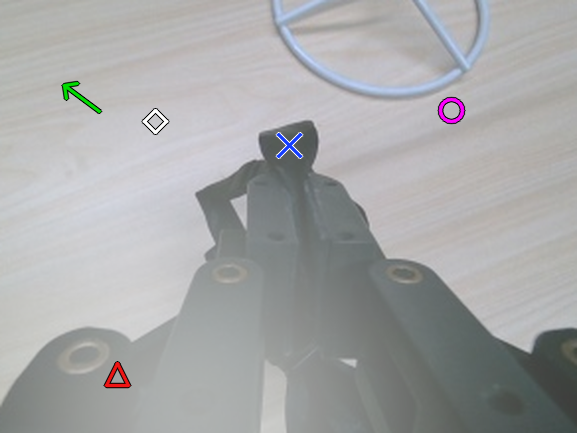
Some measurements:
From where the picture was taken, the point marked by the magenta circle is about 259mm away.
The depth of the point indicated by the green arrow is 240mm.
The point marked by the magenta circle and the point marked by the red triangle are 250mm apart.
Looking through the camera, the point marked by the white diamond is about 238mm away.
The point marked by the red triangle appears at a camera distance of 57mm.
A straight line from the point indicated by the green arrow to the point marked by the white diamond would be 59mm long.
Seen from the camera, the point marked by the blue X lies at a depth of 118mm.
